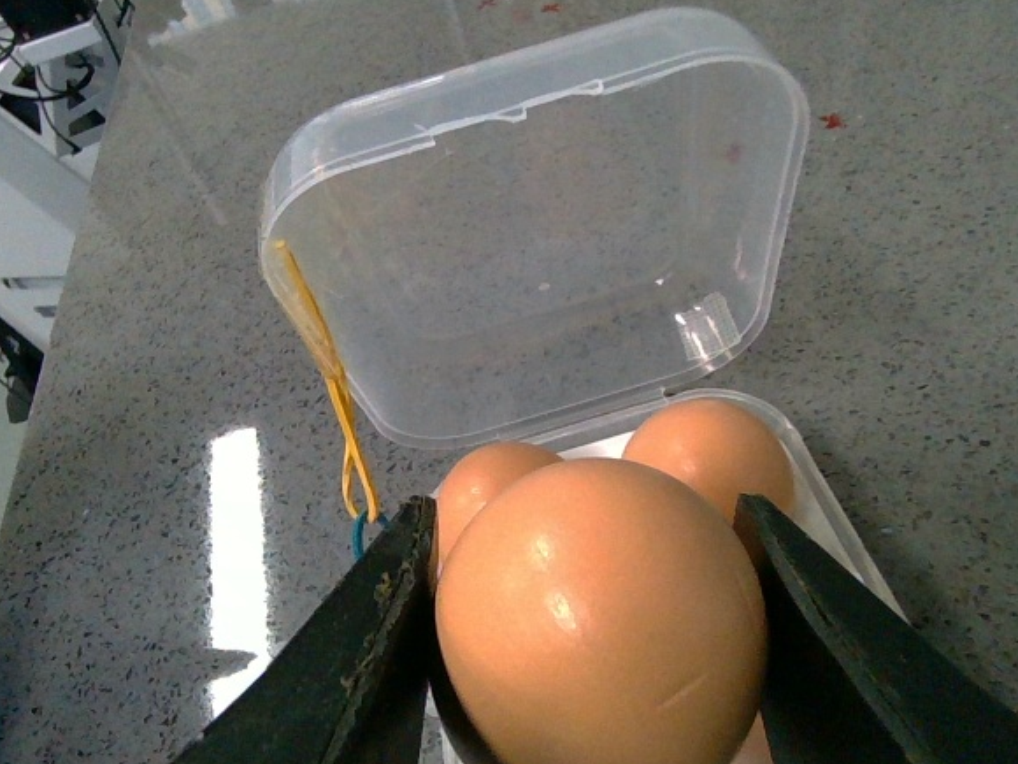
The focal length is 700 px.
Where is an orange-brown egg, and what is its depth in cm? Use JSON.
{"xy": [601, 617], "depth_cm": 6.9}
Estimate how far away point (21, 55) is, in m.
0.898
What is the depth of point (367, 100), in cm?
11.8
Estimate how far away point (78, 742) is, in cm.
20.0
